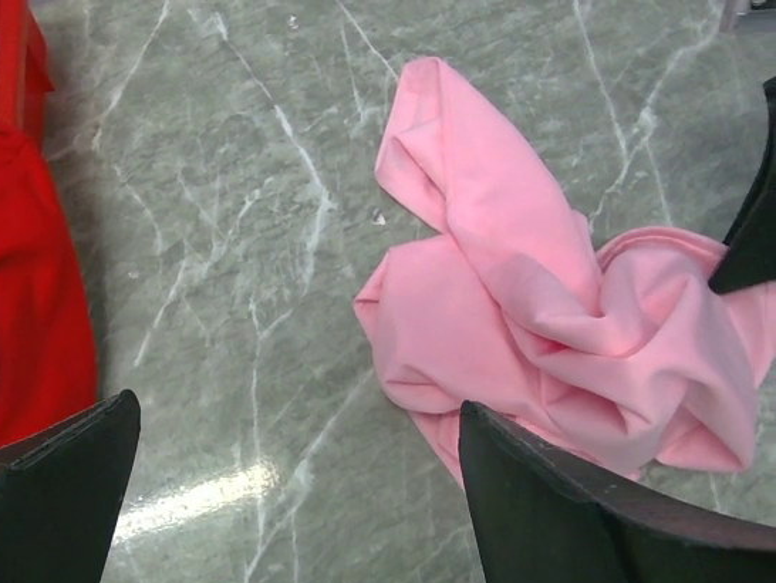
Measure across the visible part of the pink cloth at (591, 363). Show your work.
Actual size ≈ 22.9 cm
Edges: (407, 243), (748, 466)
Apparent size = √((748 - 407)² + (466 - 243)²) = 407 px
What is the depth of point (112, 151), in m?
0.418
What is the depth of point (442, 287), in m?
0.352
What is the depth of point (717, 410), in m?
0.254
